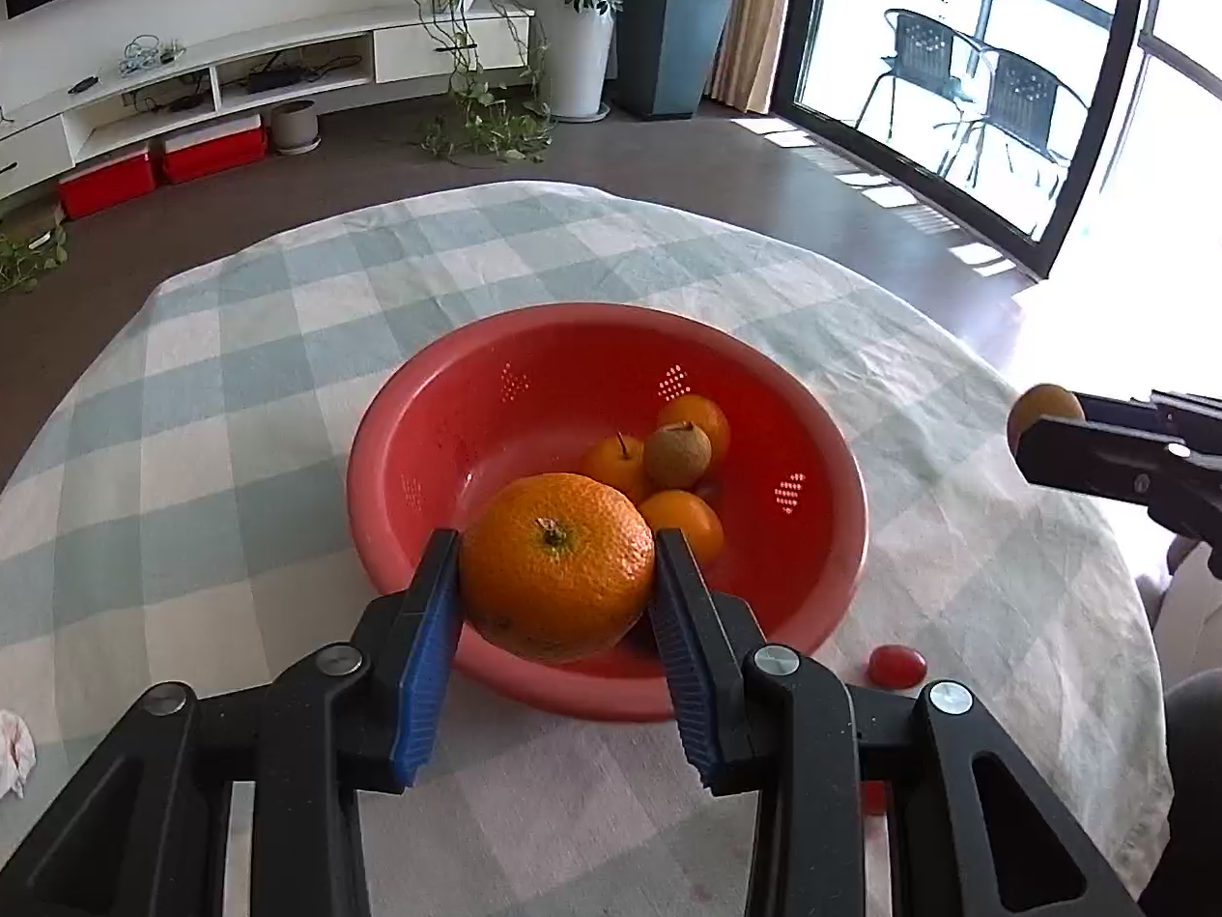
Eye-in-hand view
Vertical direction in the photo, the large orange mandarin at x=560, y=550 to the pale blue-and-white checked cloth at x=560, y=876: down.
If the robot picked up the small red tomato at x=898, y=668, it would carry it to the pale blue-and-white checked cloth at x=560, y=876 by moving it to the left in the frame.
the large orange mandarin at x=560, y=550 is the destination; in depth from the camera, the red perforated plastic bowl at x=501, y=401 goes closer
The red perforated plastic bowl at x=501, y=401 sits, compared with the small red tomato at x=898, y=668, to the left in the photo.
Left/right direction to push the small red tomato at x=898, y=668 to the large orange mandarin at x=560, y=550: left.
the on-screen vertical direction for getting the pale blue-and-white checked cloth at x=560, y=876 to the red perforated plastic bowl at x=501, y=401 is up
